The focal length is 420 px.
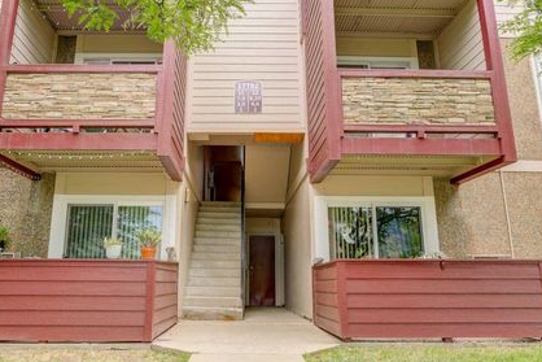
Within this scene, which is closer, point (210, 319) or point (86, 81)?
point (86, 81)

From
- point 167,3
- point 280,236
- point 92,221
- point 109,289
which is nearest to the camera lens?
point 167,3

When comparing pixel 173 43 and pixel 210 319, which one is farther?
pixel 210 319

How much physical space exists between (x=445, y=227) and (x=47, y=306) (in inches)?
259

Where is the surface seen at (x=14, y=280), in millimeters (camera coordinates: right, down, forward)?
(-3414, 1309, 5437)

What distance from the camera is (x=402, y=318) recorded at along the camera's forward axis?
583cm

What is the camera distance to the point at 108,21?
356 cm

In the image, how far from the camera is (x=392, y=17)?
26.6 ft

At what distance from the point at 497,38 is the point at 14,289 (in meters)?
7.97

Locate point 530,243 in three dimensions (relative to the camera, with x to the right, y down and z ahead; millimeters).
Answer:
(4653, 1085, 7881)

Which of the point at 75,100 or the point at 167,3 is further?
the point at 75,100

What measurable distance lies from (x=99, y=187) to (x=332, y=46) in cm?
478

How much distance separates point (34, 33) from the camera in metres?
7.49

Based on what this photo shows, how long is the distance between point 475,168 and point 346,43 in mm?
3584

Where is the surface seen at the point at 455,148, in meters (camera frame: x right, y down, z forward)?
(2.71, -0.51, 6.34)

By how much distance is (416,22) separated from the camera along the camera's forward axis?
8307mm

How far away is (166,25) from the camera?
12.3ft

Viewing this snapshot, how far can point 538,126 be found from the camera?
835cm

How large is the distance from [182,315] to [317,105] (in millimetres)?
4611

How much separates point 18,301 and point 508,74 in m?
9.39

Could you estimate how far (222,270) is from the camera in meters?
9.02

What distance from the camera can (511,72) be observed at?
8.52m

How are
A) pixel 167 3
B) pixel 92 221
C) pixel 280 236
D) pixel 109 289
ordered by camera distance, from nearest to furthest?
pixel 167 3 < pixel 109 289 < pixel 92 221 < pixel 280 236
